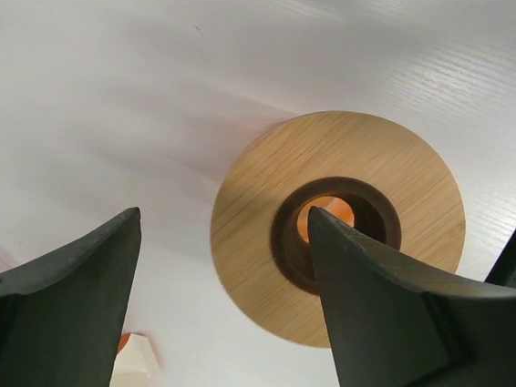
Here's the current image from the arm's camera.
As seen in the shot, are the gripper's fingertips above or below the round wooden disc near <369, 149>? Below.
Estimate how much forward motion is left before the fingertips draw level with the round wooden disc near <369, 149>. 2.8 cm.
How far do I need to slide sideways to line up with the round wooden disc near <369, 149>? Right 6.6 cm.
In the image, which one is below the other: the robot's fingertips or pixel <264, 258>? Pixel <264, 258>.
